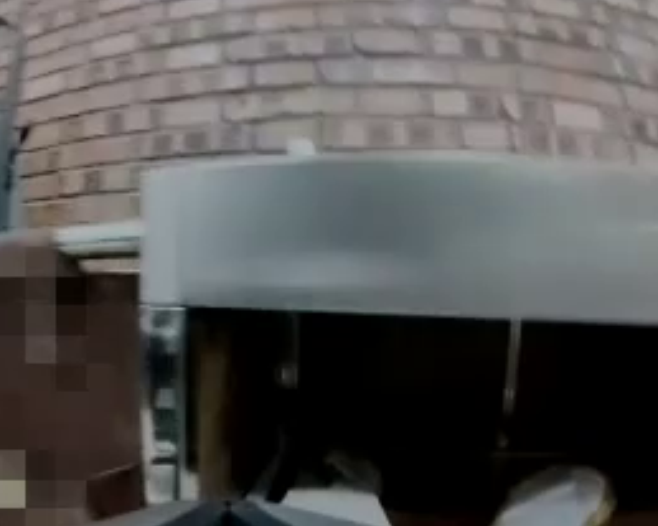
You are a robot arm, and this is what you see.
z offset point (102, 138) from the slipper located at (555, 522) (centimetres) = 37.2
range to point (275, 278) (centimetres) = 18.5
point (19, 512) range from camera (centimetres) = 16.9
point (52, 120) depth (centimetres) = 67.2
